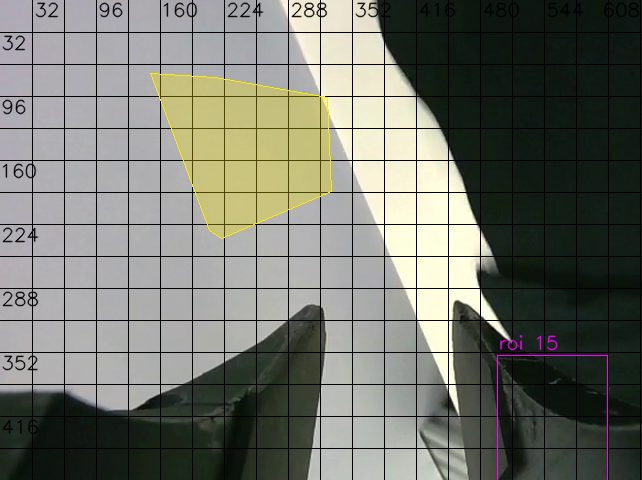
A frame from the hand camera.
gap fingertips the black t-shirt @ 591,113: 0.09 meters
